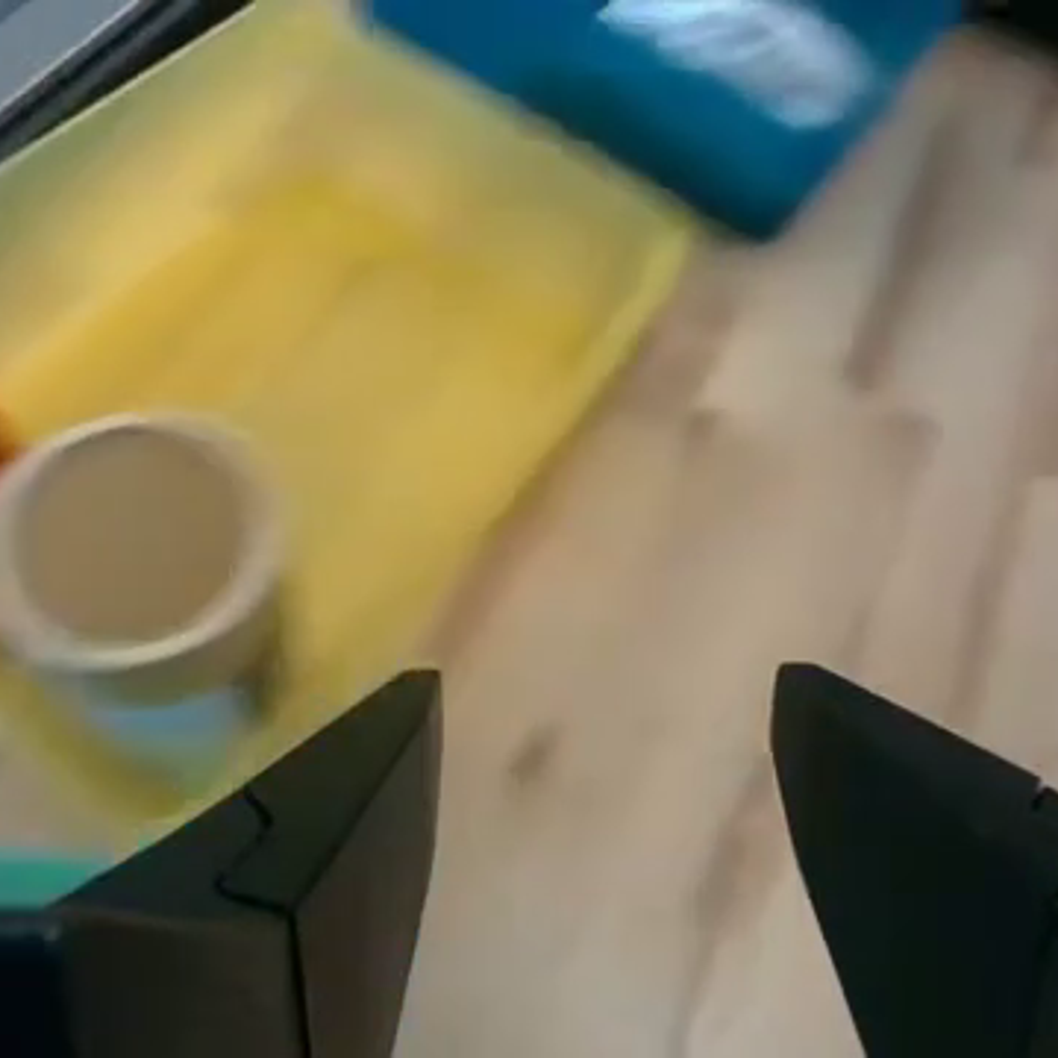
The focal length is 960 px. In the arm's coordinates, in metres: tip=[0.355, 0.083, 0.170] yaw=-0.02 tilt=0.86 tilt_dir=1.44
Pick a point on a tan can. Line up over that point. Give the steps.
Tan can: at (127, 565)
Where the gripper would land: (475, 918)
Error right in the picture ~ -0.080 m
Error up in the picture ~ 0.049 m
Picture right, in the arm's axes = (cos(yaw), sin(yaw)) = (cos(-0.02), sin(-0.02)) = (1.000, -0.020)
Picture up, in the arm's axes = (-sin(yaw), cos(yaw)) = (0.020, 1.000)
Move = error right * picture right + error up * picture up = -0.080 * (1.000, -0.020) + 0.049 * (0.020, 1.000) = (-0.079, 0.051) m
Target = tip + move = (0.355, 0.083) + (-0.079, 0.051) = (0.276, 0.134) m
Length of the move = sqrt((-0.079)**2 + 0.051**2) = 0.094 m
Lined up before the move (within 0.02 m)? 0.094 >= 0.02, so no
